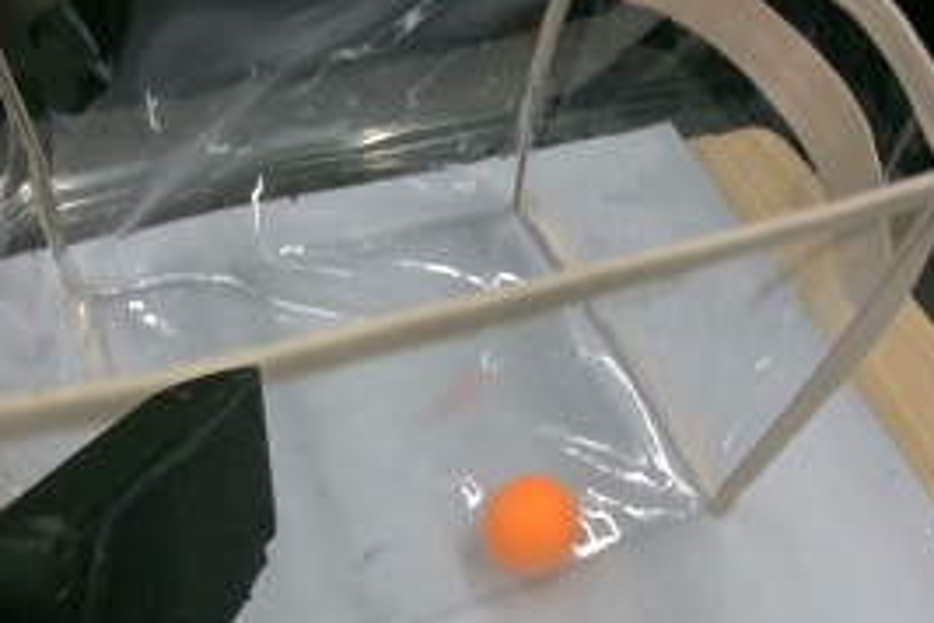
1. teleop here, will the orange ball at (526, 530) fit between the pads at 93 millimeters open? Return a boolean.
True
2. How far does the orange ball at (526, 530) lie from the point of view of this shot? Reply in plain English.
The z-distance from the camera to the orange ball at (526, 530) is 12 inches.
